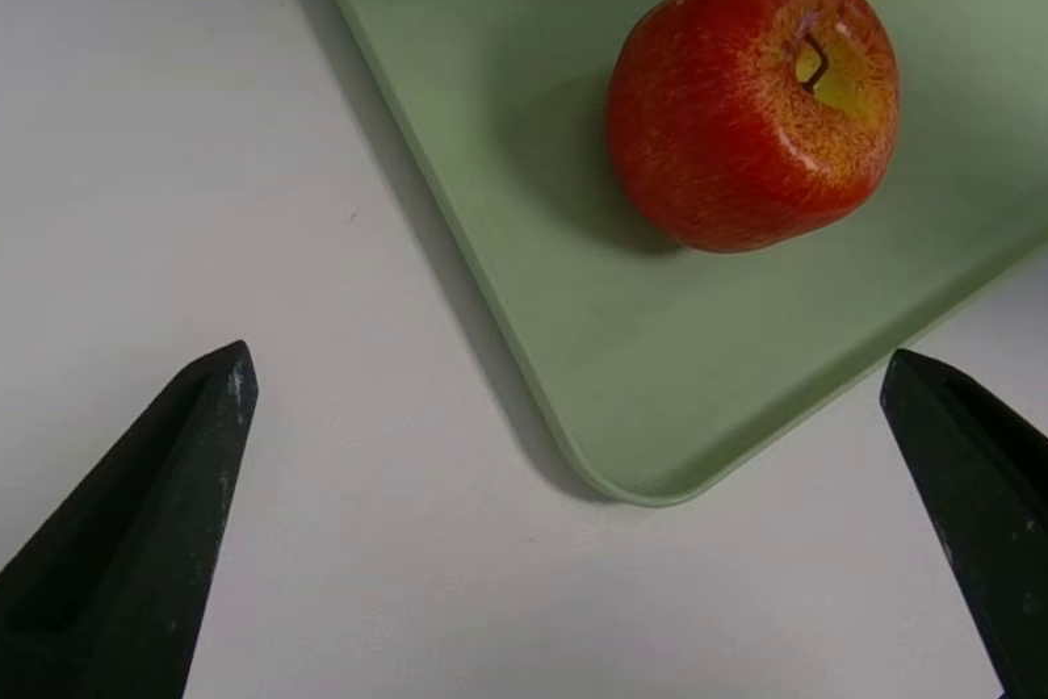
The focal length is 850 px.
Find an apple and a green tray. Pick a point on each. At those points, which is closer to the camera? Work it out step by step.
Apple: pixel (755, 71), depth ~ 20.7 cm
Green tray: pixel (686, 347), depth ~ 27.4 cm
Comparison: 20.7 < 27.4
Closer: apple
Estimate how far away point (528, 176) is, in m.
0.257
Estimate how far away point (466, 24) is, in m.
0.254
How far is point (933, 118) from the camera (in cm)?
33.0
